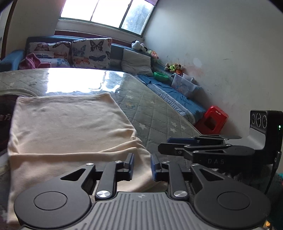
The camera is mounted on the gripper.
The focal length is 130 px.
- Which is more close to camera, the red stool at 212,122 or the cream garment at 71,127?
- The cream garment
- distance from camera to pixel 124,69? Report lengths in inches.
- About 78.0 in
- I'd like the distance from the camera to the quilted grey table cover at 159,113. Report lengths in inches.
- About 17.6 in
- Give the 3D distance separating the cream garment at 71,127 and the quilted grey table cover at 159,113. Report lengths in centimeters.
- About 29.5 cm
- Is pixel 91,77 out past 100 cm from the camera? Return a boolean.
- False
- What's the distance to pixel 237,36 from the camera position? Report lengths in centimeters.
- About 130.0 cm
